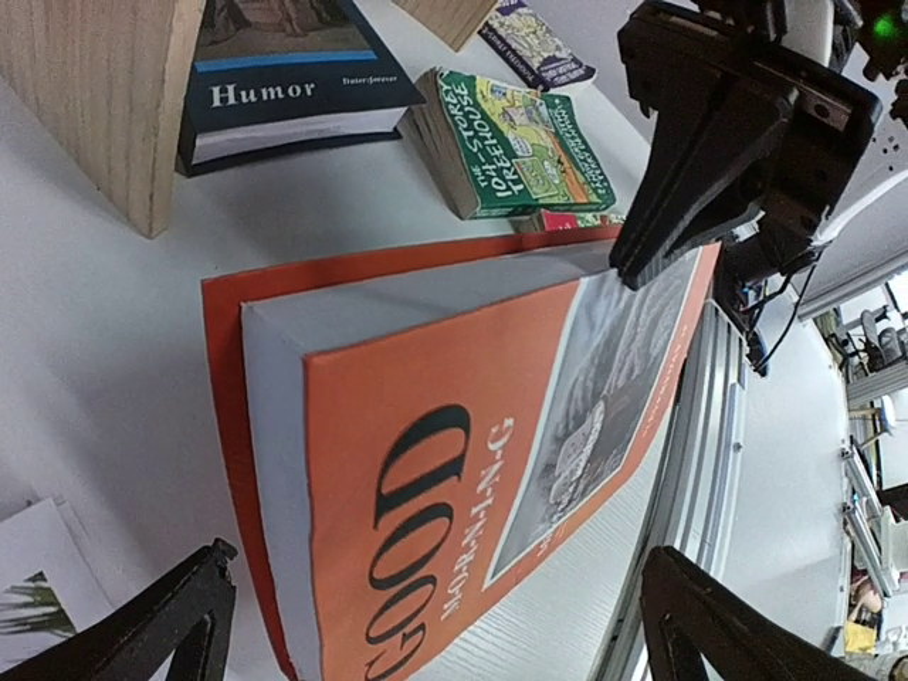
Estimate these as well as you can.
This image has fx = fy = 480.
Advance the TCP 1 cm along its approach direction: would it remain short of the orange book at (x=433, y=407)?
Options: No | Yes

Yes

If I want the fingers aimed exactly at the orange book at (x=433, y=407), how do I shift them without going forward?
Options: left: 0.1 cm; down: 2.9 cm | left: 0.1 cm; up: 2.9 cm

left: 0.1 cm; up: 2.9 cm

